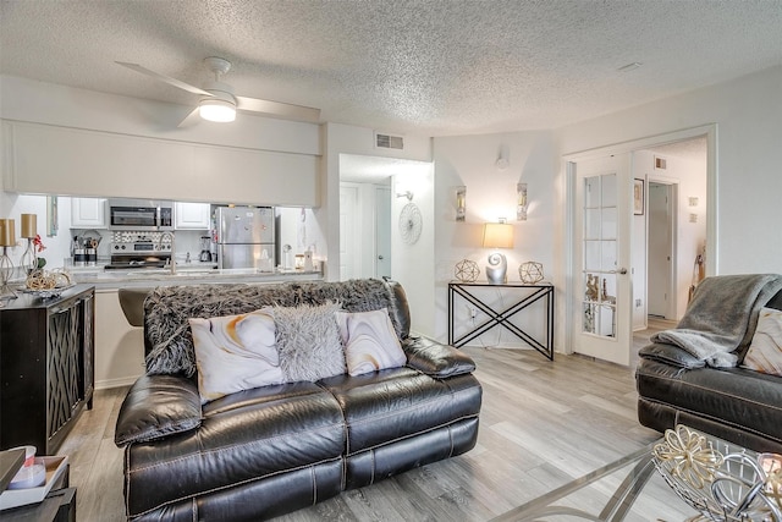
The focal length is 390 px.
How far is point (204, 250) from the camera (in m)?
5.605
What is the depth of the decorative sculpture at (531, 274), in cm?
449.6
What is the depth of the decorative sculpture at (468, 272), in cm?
471.5
